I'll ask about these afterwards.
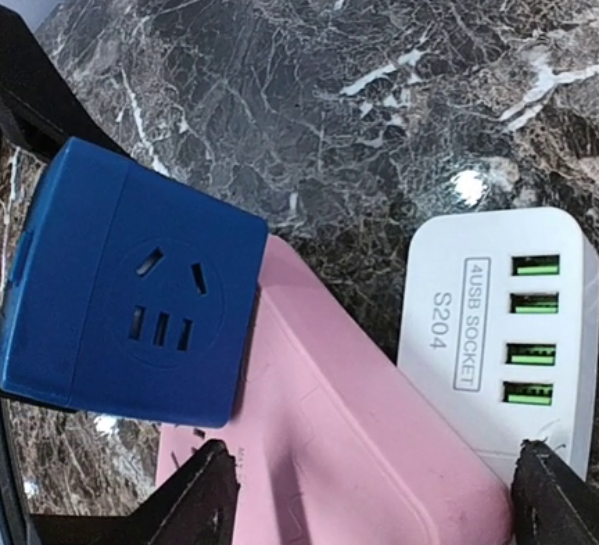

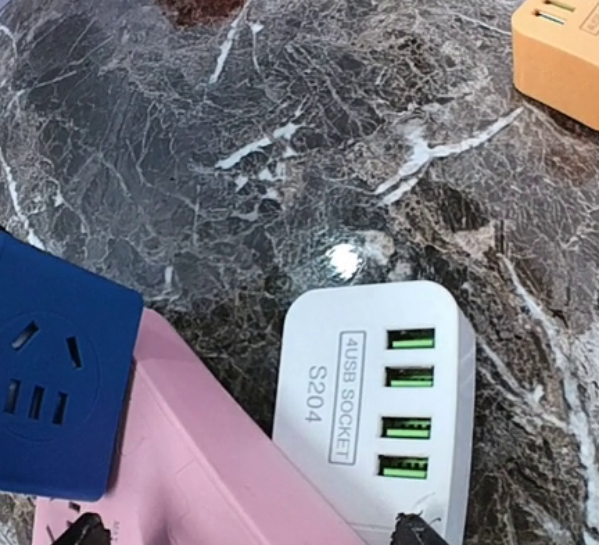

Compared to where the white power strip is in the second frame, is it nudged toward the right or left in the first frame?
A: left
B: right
B: right
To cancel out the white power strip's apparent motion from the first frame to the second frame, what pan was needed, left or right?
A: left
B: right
A: left
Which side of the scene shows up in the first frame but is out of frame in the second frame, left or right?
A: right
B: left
B: left
